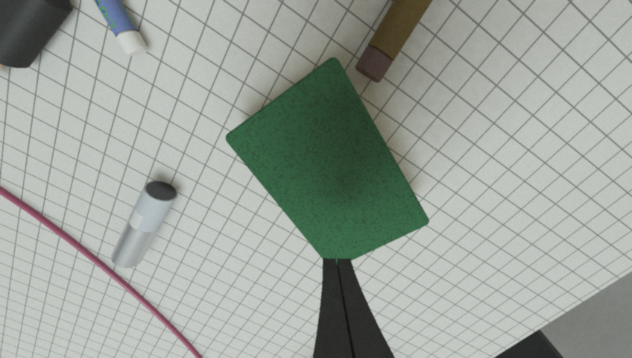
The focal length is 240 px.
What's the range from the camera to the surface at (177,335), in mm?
208
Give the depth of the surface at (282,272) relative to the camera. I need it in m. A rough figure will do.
0.18
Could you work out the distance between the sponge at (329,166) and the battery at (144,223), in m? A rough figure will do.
0.12
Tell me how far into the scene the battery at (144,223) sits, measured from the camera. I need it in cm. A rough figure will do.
14
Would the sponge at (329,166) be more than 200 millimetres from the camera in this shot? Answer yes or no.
no
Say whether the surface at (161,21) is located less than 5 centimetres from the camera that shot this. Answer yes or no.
no
